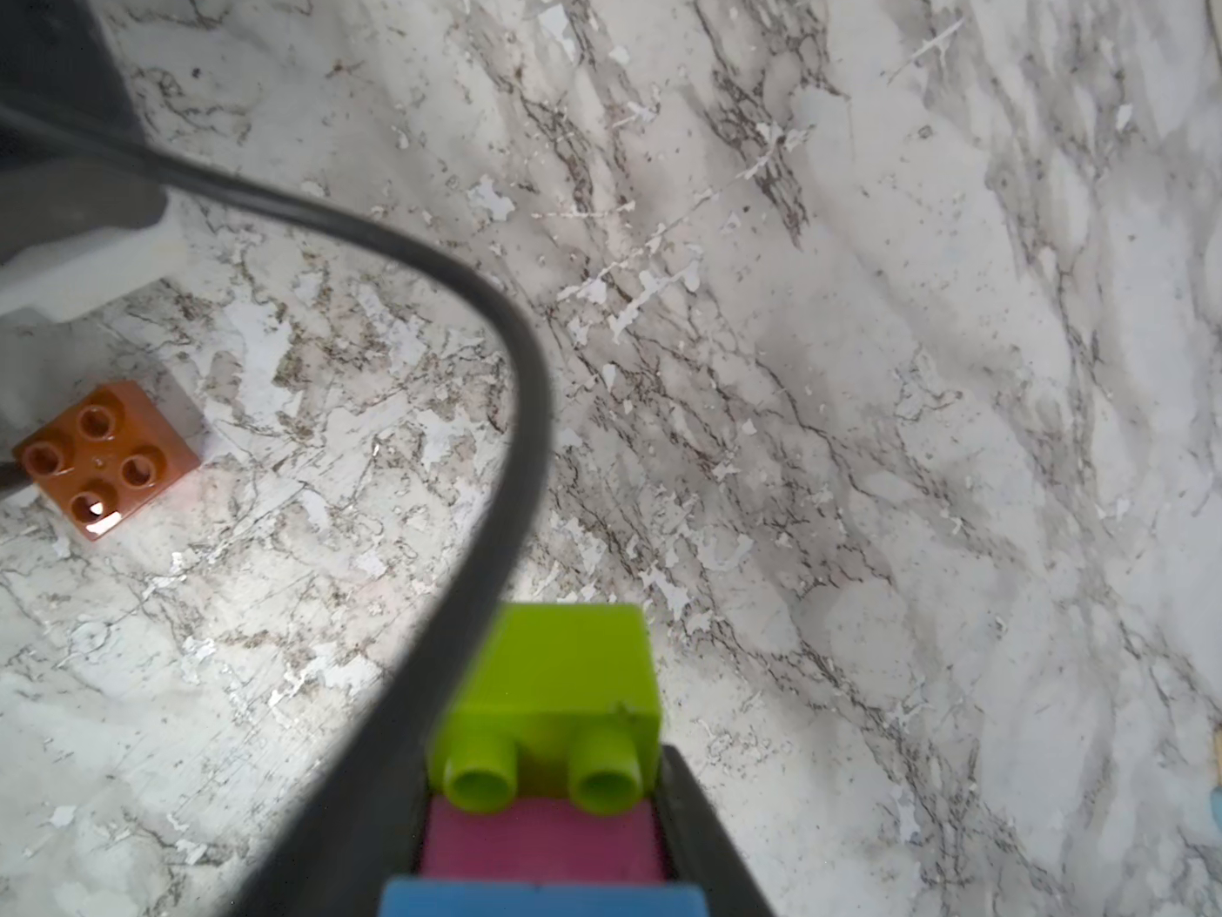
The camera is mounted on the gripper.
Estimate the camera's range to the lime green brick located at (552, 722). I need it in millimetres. 72 millimetres
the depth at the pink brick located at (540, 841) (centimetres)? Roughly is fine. 7 centimetres
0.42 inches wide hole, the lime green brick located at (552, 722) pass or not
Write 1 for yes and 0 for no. 0
